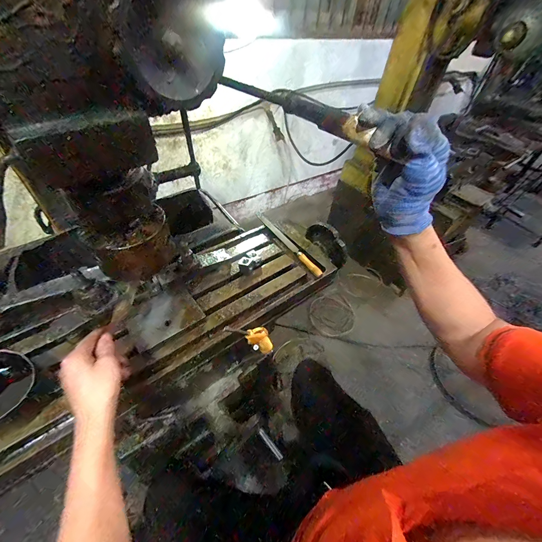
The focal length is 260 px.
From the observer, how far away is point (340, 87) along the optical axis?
2.075 m

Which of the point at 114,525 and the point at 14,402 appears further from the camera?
the point at 14,402

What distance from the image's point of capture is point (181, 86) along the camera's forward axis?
270mm

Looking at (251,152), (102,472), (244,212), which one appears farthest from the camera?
(244,212)

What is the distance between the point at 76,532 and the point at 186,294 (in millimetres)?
359

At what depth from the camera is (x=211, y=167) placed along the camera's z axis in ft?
5.996

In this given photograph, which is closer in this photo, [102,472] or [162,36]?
[162,36]

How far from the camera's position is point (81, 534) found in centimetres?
24.0

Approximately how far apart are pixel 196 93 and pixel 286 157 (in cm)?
182.4

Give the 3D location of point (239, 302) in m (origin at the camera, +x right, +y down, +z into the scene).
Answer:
(-0.067, 0.067, 0.565)

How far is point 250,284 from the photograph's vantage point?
61.1cm

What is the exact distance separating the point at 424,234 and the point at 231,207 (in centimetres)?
193.6

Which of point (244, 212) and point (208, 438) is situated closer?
point (208, 438)

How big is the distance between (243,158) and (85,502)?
1.908 m

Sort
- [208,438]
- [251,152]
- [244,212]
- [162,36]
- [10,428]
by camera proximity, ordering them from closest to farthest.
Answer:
[162,36] < [10,428] < [208,438] < [251,152] < [244,212]

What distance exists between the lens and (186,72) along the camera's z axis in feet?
0.864

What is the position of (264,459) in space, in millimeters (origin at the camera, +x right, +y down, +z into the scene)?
(-13, 408, 566)

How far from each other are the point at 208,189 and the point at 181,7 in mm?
1777

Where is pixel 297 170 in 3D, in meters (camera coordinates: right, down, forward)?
(0.226, -0.876, 2.276)

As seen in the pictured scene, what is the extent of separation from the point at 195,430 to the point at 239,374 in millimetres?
146

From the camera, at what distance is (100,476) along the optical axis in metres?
0.276

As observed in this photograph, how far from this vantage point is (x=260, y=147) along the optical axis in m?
1.842

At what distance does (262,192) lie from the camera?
2174 mm
